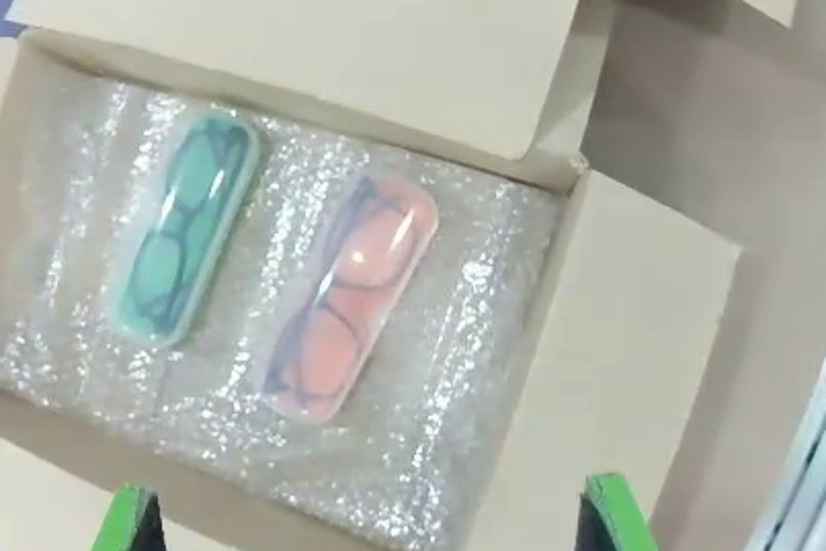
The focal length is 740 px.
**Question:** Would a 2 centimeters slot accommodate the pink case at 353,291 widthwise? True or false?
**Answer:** false

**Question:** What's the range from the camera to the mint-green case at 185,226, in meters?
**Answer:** 0.490

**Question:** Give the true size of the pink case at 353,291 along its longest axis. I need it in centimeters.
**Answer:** 16.8

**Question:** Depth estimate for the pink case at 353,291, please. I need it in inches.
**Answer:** 18.7

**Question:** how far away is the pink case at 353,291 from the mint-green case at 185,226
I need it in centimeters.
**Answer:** 12.3

